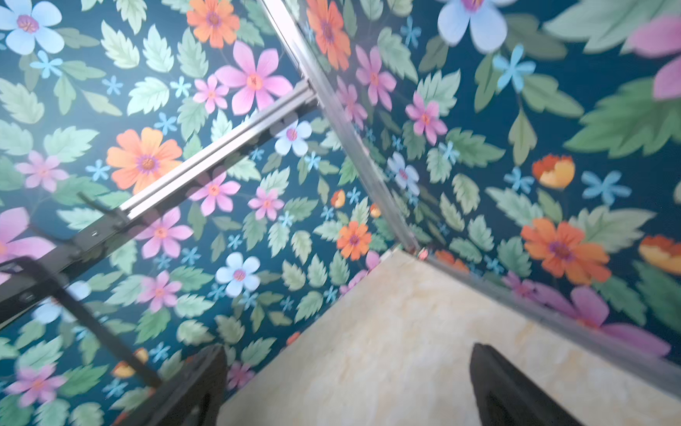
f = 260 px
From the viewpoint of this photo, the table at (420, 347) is 36.8 centimeters away.
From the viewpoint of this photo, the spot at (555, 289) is 30.9 centimeters away.
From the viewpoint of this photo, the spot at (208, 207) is 50.6 centimeters away.
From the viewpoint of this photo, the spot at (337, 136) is 54.4 centimeters away.
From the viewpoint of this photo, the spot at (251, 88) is 48.4 centimeters away.
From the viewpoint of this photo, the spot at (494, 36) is 21.2 centimeters away.
